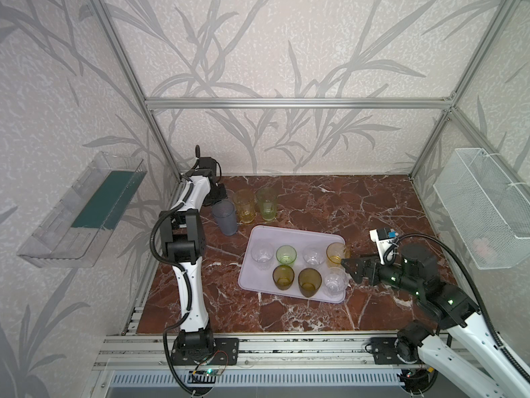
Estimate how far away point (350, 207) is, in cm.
111.9
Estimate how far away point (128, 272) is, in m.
0.894
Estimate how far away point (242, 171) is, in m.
1.277
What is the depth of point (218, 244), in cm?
99.5
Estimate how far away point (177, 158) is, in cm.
119.1
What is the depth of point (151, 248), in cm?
53.2
